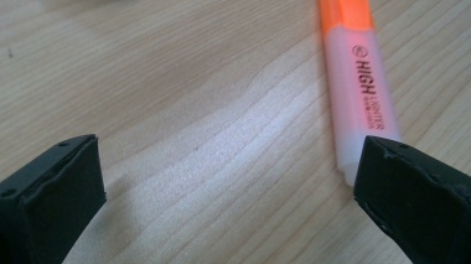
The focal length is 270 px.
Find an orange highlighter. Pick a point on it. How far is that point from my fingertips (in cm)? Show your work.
Where the fingertips would meet: at (235, 166), depth ≈ 11.4 cm
Orange highlighter: at (363, 117), depth ≈ 11.6 cm
Forward = object depth − fingertip depth = 11.6 − 11.4 = 0.2 cm
Right of the fingertips ≈ 5.6 cm
Down from the fingertips ≈ -2.1 cm
Straight-line distance = √(forward² + right² + down²) = √(0.2² + 5.6² + (-2.1)²) = 6.0 cm
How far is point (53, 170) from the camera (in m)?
0.068
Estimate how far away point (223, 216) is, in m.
0.106
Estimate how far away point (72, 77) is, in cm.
12.8
